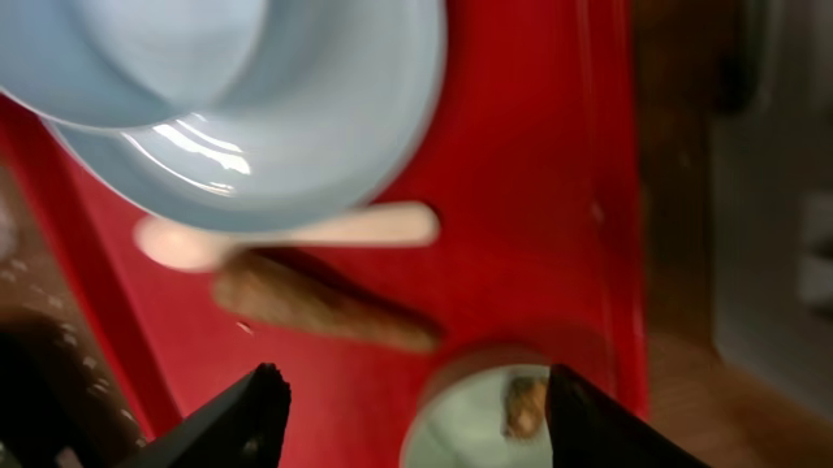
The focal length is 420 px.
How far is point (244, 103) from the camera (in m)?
0.21
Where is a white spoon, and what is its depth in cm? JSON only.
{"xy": [388, 225], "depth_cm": 22.6}
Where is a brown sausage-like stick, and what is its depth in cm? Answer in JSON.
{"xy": [264, 291], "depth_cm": 20.8}
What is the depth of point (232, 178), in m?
0.21
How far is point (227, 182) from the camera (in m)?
0.21
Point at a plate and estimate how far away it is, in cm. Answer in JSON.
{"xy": [267, 161], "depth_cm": 21.5}
